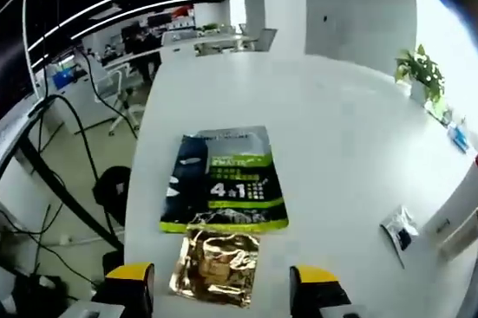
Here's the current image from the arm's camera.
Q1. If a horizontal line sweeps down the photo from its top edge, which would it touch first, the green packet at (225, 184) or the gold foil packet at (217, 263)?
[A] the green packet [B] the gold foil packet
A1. [A]

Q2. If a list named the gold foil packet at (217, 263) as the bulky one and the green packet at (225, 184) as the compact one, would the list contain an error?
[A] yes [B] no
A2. [A]

